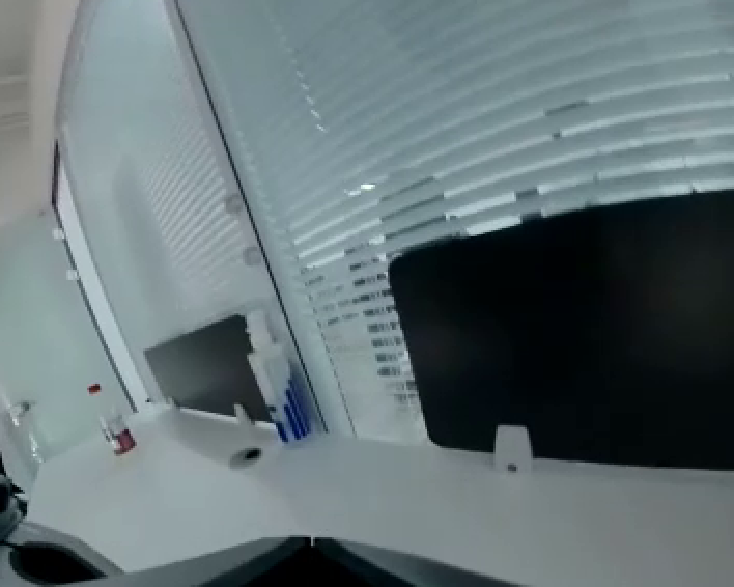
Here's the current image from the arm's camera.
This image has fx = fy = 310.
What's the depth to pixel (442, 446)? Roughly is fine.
around 351 mm
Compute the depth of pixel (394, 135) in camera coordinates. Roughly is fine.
around 338 mm
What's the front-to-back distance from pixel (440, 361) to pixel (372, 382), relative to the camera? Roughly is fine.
around 112 mm
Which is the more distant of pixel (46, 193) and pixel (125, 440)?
pixel (46, 193)
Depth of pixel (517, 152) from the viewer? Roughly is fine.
around 277 mm
